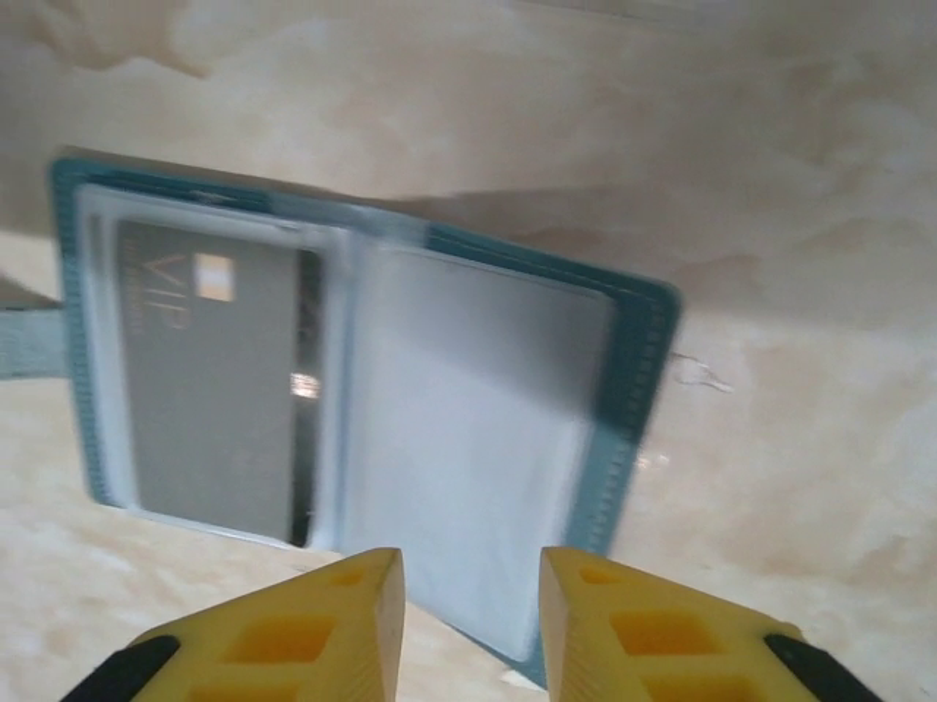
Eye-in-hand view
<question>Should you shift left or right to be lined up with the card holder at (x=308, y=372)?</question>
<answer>left</answer>
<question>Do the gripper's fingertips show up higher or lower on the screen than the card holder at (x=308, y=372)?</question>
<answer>lower</answer>
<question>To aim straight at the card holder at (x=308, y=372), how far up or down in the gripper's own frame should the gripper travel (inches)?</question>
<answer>up 0.2</answer>
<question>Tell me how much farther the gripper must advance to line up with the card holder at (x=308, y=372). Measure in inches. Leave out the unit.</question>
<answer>2.4</answer>
